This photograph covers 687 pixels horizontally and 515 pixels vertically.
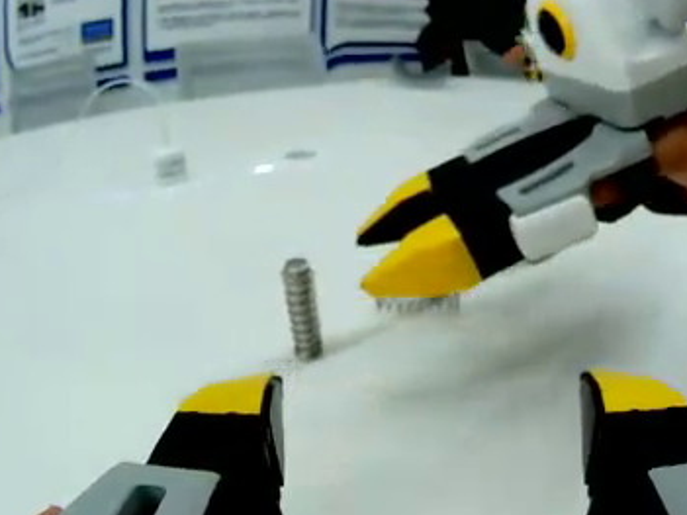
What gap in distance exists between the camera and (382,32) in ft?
7.50

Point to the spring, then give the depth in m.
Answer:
[304,308], 0.207 m

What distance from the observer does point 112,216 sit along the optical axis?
0.38m

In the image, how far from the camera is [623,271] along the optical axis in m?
0.27

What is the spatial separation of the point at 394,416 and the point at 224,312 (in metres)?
0.13

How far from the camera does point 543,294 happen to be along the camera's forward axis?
0.843 feet

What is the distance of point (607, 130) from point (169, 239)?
32.8cm

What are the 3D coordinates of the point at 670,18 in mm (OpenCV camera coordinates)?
(120, -86, 99)

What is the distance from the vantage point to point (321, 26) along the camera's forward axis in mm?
2089

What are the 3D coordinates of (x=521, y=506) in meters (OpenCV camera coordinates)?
(0.064, 0.105, 0.137)

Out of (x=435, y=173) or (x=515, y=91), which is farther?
(x=515, y=91)

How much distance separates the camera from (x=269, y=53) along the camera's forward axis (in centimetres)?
103.7

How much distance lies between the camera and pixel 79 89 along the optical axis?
146.0 centimetres

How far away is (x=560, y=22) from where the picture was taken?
0.424 ft

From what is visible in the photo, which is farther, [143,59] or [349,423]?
[143,59]

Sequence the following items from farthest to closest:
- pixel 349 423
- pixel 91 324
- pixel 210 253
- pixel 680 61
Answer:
pixel 210 253, pixel 91 324, pixel 349 423, pixel 680 61

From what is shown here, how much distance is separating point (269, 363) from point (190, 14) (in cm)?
208.1

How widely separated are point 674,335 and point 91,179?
616 mm
